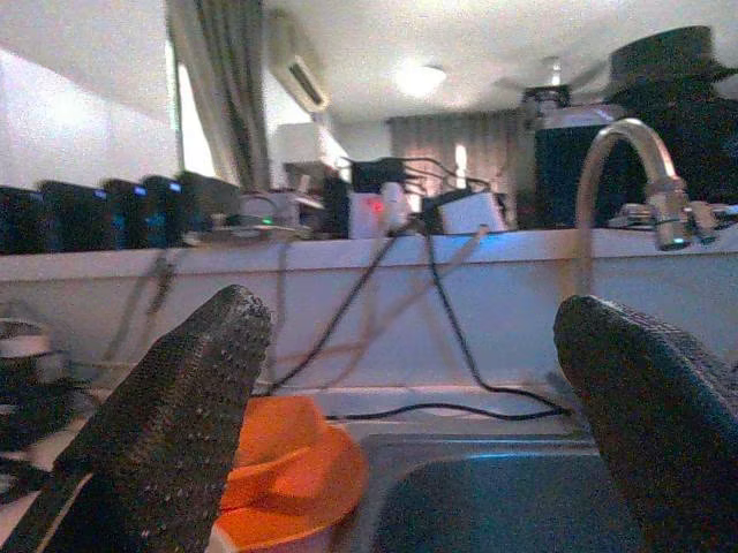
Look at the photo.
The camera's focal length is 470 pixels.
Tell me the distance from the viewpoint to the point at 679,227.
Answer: 32.3 cm.
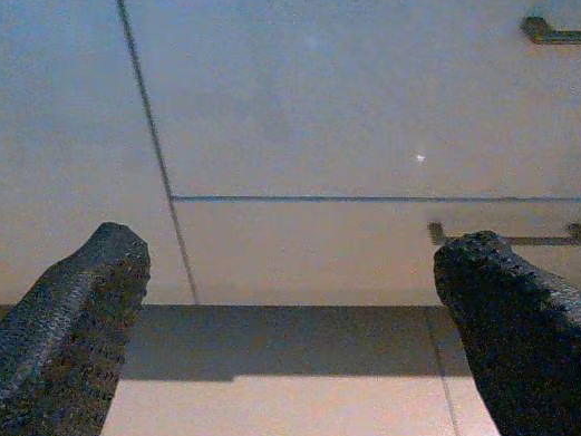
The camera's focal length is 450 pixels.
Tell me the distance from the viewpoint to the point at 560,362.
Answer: 6.8 cm.
